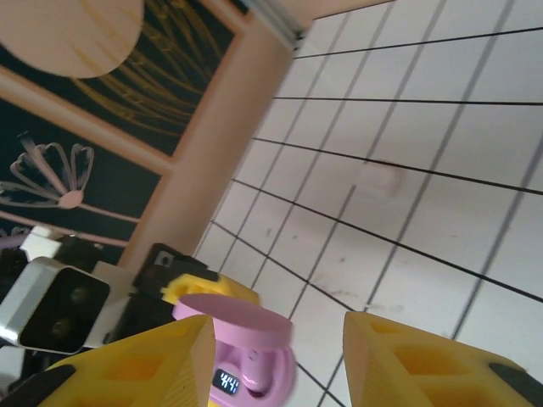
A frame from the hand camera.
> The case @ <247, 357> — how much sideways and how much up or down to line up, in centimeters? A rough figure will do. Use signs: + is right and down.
[-1, +6]
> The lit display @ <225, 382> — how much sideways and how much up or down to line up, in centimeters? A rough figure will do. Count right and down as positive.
[-2, +7]
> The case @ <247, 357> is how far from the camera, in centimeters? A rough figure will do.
15
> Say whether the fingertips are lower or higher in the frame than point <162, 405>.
higher
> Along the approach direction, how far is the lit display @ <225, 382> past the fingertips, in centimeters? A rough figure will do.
4
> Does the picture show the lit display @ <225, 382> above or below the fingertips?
below
